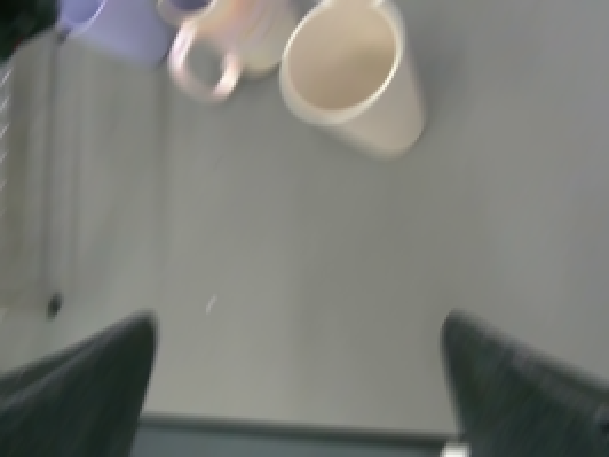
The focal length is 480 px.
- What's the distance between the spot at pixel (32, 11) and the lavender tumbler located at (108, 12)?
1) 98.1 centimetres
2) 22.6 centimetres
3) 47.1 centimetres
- 2) 22.6 centimetres
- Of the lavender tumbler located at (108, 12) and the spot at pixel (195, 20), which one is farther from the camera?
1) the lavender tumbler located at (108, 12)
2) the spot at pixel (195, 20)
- 1) the lavender tumbler located at (108, 12)
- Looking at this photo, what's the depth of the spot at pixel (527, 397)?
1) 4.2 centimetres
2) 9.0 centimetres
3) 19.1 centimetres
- 2) 9.0 centimetres
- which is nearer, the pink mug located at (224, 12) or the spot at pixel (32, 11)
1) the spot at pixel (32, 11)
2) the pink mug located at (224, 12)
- 1) the spot at pixel (32, 11)
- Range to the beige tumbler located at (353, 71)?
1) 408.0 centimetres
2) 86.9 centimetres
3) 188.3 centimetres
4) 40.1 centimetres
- 4) 40.1 centimetres
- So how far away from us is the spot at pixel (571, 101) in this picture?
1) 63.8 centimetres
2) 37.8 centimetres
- 2) 37.8 centimetres
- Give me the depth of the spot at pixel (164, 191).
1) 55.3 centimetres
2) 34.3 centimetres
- 1) 55.3 centimetres
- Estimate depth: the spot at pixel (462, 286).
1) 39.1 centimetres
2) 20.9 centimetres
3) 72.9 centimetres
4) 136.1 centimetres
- 1) 39.1 centimetres
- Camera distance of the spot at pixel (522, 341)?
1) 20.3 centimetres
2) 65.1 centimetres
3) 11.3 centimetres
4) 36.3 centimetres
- 4) 36.3 centimetres
